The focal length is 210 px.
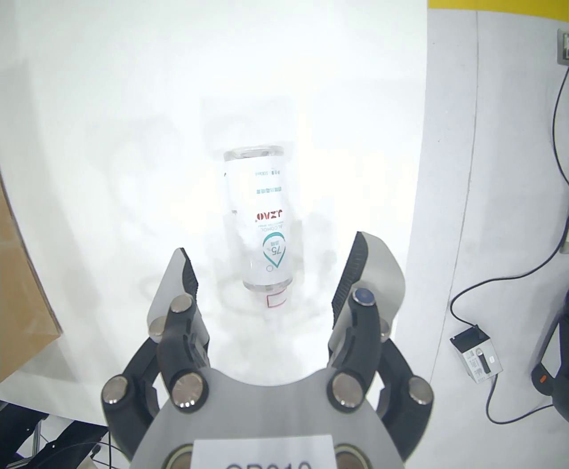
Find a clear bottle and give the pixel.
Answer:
(259, 213)

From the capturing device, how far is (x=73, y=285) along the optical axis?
21.2 centimetres

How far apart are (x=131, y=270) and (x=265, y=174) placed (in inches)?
6.47

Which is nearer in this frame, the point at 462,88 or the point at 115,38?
the point at 115,38

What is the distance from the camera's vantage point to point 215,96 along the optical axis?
5.79 inches

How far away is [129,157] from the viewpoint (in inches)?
6.56

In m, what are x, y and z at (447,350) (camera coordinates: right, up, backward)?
(0.718, -0.487, -0.875)

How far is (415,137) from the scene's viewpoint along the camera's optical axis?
0.144 meters

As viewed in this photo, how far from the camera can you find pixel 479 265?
2.516ft

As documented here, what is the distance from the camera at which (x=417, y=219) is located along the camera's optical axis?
74.8 cm

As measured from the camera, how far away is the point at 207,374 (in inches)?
2.39

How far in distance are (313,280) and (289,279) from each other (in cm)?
4.1

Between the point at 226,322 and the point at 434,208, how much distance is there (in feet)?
2.674

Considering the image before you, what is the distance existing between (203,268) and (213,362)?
0.358 ft

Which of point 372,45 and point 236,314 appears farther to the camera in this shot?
point 236,314

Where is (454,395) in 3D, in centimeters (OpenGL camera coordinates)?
(83.1, -75.2, -95.0)

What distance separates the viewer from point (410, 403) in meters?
0.064
